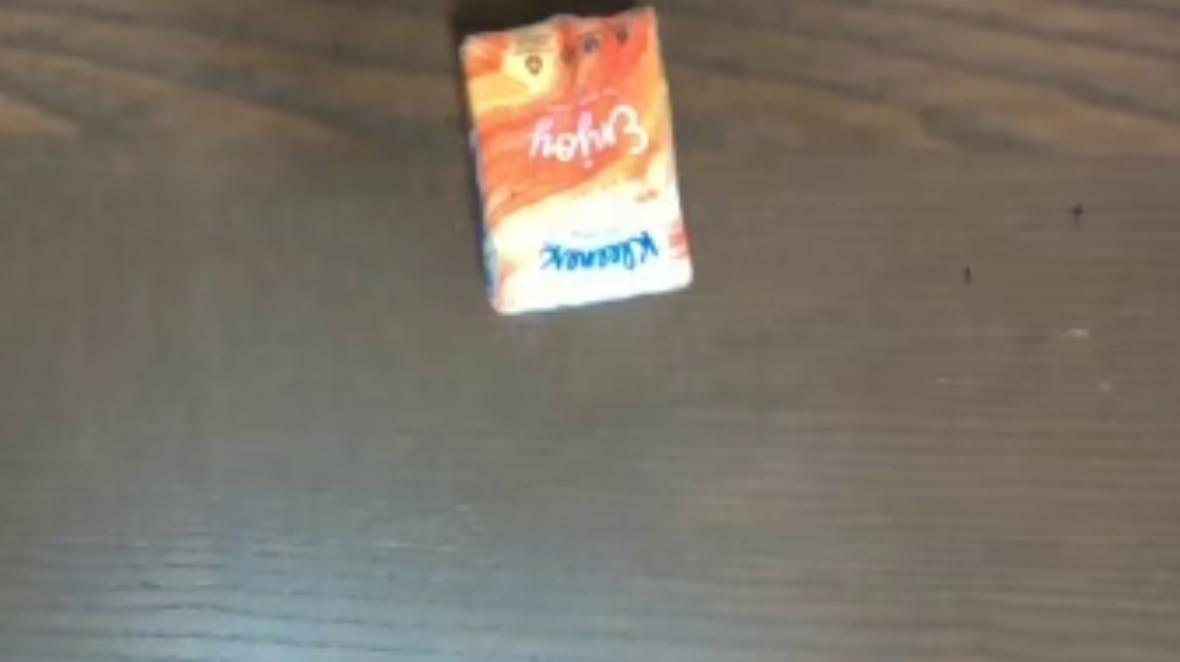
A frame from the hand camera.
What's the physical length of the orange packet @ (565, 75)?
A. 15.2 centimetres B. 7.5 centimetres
B. 7.5 centimetres
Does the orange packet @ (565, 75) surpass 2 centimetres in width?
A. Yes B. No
A. Yes
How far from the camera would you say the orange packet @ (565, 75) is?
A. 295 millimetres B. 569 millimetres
A. 295 millimetres
